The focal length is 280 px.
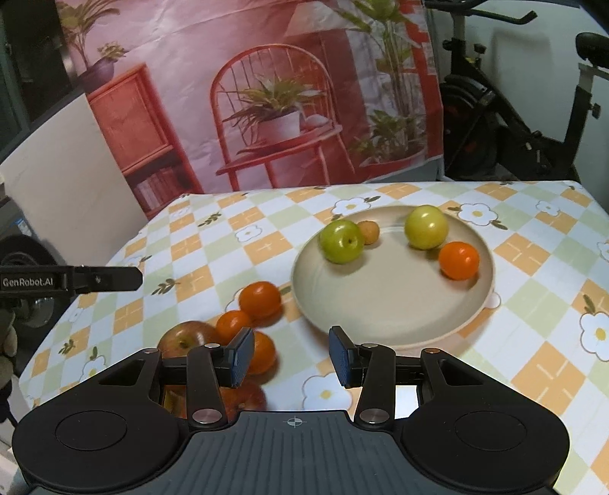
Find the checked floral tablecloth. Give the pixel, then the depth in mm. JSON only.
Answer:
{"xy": [213, 244], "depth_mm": 429}

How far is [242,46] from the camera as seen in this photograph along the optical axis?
66.1 centimetres

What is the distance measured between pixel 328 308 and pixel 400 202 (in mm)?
211

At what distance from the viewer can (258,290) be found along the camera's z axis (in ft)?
0.885

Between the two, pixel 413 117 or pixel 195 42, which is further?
pixel 413 117

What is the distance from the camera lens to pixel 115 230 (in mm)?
1098

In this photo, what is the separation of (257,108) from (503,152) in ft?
3.325

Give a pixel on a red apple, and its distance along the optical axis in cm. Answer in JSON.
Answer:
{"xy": [185, 339], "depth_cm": 21.2}

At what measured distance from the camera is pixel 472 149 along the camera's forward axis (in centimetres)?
100.9

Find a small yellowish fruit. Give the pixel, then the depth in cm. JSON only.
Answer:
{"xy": [368, 232], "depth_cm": 30.1}

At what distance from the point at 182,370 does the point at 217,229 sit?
1.318 feet

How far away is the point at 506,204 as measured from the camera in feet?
0.995

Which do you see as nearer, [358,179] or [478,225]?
[478,225]

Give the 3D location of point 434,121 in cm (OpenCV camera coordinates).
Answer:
(61.3, -62.3, 99.0)

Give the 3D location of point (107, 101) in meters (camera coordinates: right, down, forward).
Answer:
(-0.552, -0.493, 0.607)

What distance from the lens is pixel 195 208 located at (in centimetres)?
57.6

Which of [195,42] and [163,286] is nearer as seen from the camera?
[163,286]

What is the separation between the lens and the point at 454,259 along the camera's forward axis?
225mm

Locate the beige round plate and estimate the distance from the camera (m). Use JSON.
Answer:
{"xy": [381, 305], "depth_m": 0.247}

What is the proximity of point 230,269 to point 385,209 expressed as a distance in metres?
0.209

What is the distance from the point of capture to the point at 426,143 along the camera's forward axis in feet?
3.430
